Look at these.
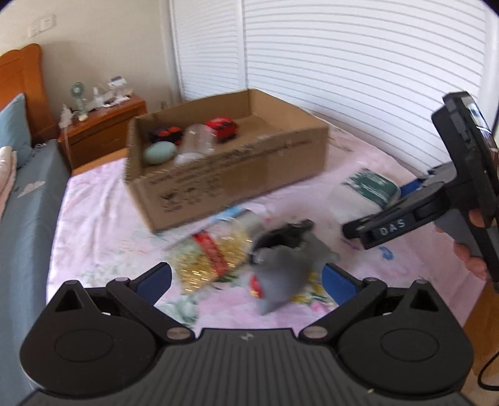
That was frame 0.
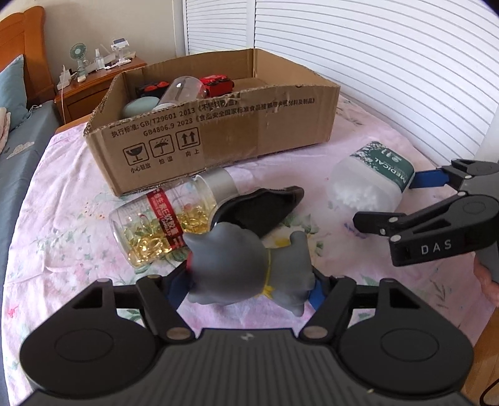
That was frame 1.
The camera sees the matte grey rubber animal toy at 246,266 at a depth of 4.7 inches.
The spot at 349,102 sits 14.1 inches from the camera.
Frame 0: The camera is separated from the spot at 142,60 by 44.1 inches.
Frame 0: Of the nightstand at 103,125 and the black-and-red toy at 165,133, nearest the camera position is the black-and-red toy.
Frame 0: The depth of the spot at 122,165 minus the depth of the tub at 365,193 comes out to 6.2 inches.
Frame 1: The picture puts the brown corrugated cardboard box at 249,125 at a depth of 8.0 inches.
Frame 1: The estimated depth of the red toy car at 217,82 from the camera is 11.6 inches.
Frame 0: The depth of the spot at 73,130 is 31.6 inches.
